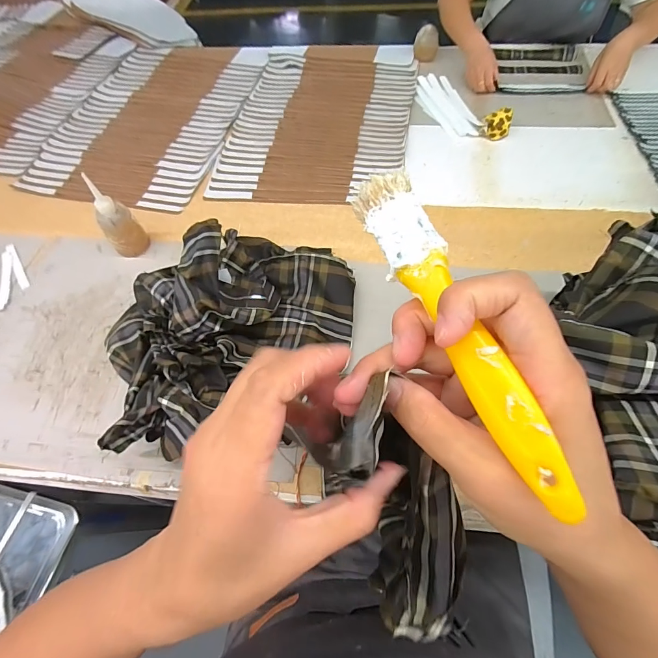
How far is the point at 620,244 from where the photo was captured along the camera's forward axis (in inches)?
15.45

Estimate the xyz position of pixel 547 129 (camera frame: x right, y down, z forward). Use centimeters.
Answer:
(50.7, -46.5, 84.3)

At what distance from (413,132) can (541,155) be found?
11.46 inches

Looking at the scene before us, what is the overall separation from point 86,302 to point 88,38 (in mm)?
1044

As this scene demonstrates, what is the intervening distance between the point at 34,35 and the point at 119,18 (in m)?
0.282

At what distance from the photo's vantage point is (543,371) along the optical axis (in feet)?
0.433

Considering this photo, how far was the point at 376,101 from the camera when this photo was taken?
92.4 cm

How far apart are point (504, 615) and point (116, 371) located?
650 mm

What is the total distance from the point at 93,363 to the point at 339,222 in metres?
0.510

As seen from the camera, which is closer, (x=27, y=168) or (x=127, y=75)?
(x=27, y=168)

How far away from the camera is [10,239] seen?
735 millimetres

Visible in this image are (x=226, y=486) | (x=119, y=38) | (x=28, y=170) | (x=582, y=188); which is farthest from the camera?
(x=119, y=38)

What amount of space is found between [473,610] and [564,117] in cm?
100.8

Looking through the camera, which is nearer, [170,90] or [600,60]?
[600,60]

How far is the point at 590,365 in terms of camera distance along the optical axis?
1.120 ft

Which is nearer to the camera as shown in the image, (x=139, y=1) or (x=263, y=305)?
(x=263, y=305)

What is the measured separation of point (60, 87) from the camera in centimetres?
99.8

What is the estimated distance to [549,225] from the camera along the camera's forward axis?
2.287 ft

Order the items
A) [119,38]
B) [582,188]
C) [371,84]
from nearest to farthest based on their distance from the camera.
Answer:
[582,188], [371,84], [119,38]

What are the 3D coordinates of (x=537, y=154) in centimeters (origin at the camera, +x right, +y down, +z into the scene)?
(46.4, -38.9, 80.7)

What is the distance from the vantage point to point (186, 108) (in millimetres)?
949

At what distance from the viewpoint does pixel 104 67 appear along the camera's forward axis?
1046 mm

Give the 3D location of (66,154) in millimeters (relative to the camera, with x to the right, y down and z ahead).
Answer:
(-626, -416, 864)
